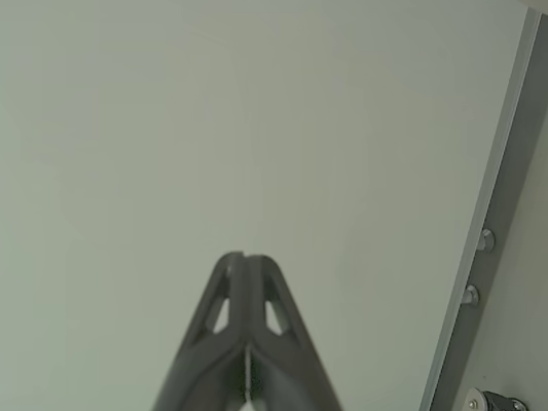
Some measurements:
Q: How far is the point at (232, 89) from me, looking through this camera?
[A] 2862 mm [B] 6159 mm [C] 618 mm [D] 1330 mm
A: C
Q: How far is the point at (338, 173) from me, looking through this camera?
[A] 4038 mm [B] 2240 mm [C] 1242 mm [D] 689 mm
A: D
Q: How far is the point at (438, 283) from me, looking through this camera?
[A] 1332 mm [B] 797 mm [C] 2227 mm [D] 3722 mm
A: B
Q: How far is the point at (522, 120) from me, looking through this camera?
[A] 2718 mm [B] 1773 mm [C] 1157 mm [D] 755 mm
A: D
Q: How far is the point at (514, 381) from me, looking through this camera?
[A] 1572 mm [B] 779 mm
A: B
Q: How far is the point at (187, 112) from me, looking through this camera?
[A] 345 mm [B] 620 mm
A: B
